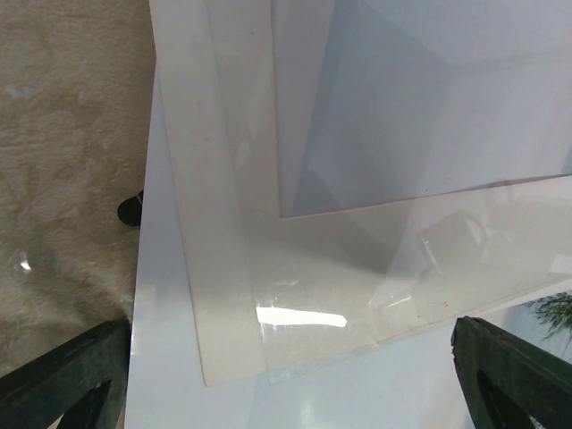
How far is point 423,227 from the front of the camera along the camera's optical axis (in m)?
0.112

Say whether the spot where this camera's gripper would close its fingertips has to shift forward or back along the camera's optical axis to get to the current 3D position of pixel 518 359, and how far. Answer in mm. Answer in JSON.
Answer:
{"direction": "back", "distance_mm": 28}

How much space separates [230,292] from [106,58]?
0.213 ft

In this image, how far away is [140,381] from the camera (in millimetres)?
100

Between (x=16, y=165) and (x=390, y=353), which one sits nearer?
(x=16, y=165)

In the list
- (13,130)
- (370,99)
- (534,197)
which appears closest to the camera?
(13,130)

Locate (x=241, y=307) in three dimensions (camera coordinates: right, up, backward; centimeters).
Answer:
(-1.3, -2.6, -10.1)

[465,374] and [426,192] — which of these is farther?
[426,192]

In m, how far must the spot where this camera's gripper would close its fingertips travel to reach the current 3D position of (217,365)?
0.026

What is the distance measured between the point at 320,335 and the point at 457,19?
0.332ft

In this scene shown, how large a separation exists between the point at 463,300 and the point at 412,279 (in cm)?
2.7

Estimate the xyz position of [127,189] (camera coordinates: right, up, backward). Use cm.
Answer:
(-3.9, 0.7, -8.5)

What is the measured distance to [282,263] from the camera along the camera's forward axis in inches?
3.96

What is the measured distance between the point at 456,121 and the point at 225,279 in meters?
0.083

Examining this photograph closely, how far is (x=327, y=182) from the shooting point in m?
0.098

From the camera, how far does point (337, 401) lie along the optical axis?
0.124 meters

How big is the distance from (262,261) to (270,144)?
0.032m

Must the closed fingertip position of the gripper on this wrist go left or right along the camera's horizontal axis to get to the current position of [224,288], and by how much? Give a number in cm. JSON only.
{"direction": "left", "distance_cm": 1.9}

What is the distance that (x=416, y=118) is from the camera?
10.1 cm

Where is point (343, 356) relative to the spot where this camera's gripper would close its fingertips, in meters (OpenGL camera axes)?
(0.018, -0.014, -0.022)

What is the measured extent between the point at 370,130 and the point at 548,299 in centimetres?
11.1

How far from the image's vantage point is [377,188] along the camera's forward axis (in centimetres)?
10.4

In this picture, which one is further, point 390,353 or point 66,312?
point 390,353

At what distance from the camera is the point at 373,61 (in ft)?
0.303

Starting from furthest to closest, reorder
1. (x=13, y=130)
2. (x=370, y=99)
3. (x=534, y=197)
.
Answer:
(x=534, y=197), (x=370, y=99), (x=13, y=130)

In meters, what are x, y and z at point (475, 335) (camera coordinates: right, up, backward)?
(0.045, -0.029, -0.083)

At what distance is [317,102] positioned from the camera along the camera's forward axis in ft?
0.299
